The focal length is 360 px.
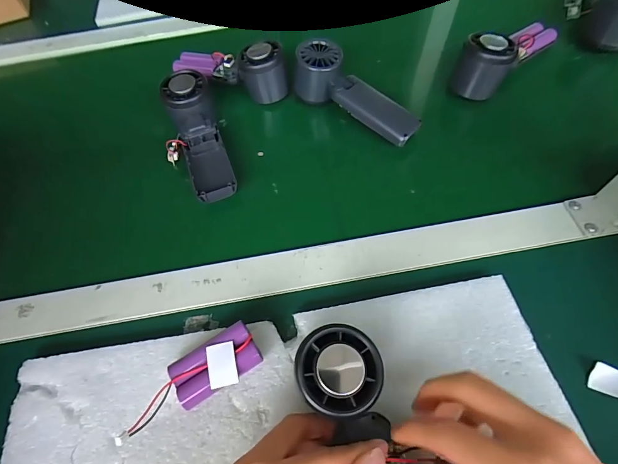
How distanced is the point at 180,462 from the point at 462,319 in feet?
0.773

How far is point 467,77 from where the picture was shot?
1.391 feet

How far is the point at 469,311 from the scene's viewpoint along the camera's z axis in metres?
0.296

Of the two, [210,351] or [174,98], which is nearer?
[210,351]

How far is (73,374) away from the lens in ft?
0.896

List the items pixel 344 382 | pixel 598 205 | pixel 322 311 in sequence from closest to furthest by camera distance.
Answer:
pixel 344 382 → pixel 322 311 → pixel 598 205

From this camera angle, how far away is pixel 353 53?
706 millimetres

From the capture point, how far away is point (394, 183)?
21.20 inches

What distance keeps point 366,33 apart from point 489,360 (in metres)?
0.620

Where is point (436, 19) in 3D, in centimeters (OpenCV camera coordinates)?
(21.4, -35.9, 61.9)

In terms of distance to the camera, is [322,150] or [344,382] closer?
[344,382]

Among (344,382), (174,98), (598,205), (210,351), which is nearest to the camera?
(344,382)

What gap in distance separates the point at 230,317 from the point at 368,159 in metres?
0.312

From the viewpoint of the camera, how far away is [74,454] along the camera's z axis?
0.247 meters

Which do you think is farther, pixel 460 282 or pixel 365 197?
pixel 365 197

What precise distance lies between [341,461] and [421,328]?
0.409ft

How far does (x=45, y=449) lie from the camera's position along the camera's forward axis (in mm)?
249

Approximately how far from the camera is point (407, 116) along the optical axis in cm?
40.0

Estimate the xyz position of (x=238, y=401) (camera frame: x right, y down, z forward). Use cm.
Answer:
(-5.4, 12.7, 26.7)

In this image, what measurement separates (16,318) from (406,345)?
0.344m

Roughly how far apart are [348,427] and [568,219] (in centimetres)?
27.9

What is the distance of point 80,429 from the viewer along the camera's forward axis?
0.836ft

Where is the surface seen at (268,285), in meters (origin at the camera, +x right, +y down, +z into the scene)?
(-0.038, 0.048, 0.325)
